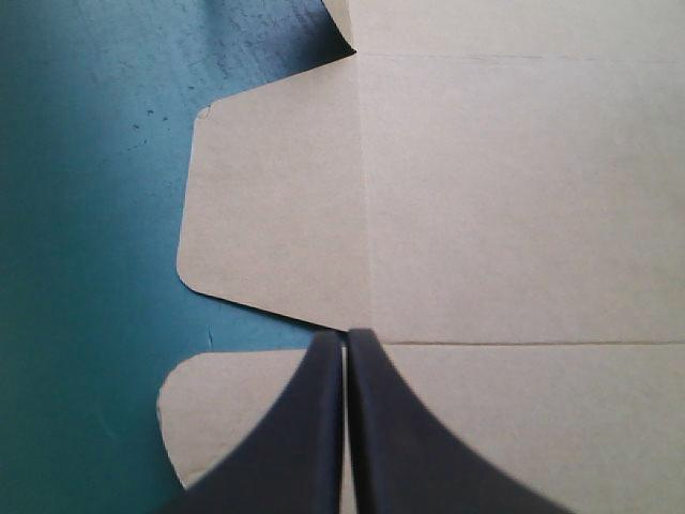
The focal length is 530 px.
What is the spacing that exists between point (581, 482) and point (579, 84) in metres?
0.246

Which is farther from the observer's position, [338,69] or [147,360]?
[338,69]

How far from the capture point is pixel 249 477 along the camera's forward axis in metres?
0.066

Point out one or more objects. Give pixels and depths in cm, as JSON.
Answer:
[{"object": "main panel", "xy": [514, 194], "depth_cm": 30.4}]

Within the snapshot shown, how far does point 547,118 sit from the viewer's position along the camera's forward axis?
1.102 ft

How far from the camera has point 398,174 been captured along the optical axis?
0.304 m

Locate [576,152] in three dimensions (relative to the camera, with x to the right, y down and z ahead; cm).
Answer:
(14.4, -4.8, 32.4)

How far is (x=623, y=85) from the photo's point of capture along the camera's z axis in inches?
14.07

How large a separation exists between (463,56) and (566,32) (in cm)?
8.3

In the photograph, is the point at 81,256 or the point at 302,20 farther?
the point at 302,20

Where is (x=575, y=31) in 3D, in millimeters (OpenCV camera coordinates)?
(169, -142, 381)

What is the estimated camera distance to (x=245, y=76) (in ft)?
1.095

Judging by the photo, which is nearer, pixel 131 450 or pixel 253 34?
pixel 131 450

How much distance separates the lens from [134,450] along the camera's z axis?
0.726 ft

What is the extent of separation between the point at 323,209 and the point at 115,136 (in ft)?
0.414

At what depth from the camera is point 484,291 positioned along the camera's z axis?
0.891 feet

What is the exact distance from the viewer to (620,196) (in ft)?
1.018

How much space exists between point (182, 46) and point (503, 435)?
0.291 m
